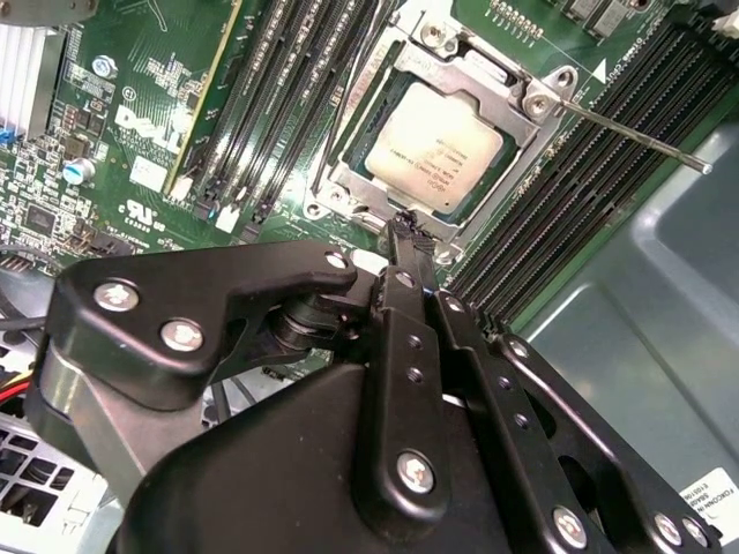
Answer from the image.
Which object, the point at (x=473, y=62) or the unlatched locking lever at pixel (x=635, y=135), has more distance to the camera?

The point at (x=473, y=62)

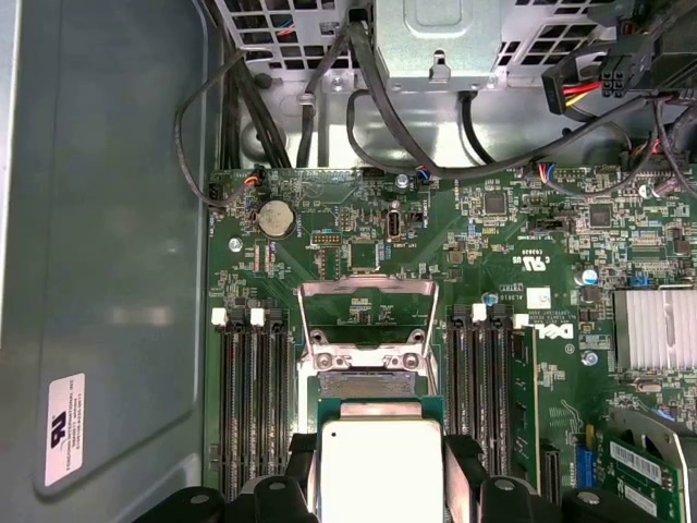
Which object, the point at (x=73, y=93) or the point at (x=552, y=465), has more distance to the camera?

The point at (x=552, y=465)

